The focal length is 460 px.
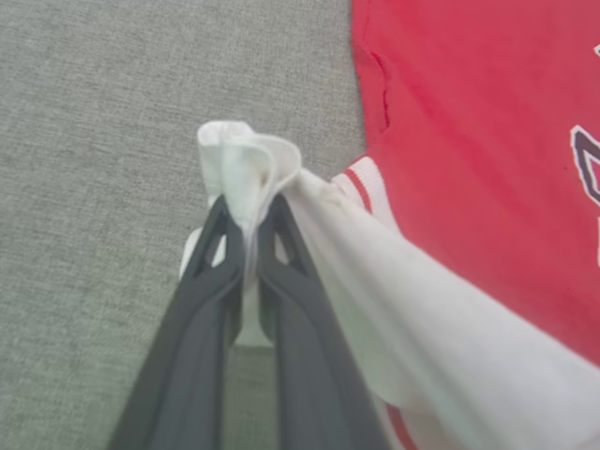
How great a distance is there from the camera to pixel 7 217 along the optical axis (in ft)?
0.454

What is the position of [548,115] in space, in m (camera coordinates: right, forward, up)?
(0.113, 0.212, 0.050)

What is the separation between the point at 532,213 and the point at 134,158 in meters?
0.151

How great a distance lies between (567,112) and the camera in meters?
0.216

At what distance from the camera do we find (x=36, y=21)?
6.89 inches

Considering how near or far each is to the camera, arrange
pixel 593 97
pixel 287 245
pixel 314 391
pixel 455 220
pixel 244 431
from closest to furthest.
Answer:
pixel 314 391 < pixel 287 245 < pixel 244 431 < pixel 455 220 < pixel 593 97

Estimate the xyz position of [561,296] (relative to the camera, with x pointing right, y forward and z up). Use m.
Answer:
(0.090, 0.169, -0.025)

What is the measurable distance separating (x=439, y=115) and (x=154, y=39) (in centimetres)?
12.5

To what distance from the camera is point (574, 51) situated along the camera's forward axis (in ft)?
0.806

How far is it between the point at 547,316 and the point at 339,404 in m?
0.129

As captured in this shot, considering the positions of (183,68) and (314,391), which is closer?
(314,391)

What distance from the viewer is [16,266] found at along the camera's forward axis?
0.134 m

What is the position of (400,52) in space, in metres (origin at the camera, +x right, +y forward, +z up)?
(0.046, 0.207, 0.080)

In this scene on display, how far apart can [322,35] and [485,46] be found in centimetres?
8.6

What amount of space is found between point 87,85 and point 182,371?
141 millimetres

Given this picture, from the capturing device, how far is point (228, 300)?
7.7 cm

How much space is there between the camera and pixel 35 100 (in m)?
0.158

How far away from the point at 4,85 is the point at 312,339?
0.519 feet

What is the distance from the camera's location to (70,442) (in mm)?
123

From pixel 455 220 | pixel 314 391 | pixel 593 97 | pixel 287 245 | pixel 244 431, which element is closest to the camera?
pixel 314 391

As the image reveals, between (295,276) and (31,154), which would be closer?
(295,276)

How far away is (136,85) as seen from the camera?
17.0 cm

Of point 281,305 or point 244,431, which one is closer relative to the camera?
point 281,305
